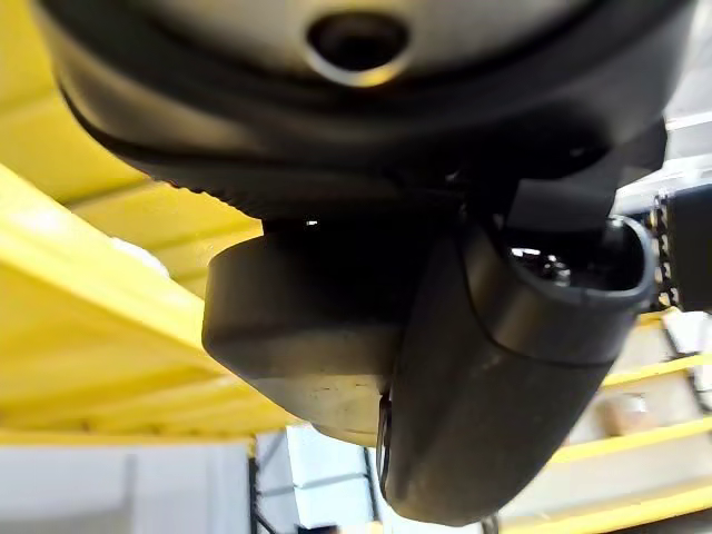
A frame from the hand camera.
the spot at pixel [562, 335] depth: 5.6 cm
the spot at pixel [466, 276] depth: 6.0 cm
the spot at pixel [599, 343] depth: 5.6 cm
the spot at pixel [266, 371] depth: 9.3 cm
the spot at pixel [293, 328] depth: 8.4 cm
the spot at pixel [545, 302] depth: 5.4 cm
